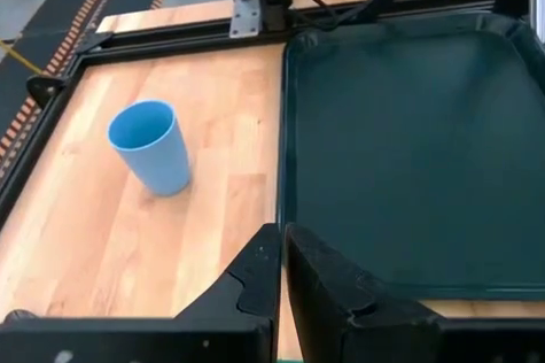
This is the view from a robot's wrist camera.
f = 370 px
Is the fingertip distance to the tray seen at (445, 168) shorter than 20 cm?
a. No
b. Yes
a
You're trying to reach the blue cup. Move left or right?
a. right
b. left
b
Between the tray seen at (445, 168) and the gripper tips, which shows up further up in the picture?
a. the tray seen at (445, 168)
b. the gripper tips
a
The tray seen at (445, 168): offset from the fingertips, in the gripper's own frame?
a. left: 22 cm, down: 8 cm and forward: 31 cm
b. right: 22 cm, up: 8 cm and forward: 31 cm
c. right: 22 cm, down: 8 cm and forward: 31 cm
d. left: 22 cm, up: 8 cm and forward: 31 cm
c
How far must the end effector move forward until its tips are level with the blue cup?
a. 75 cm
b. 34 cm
b
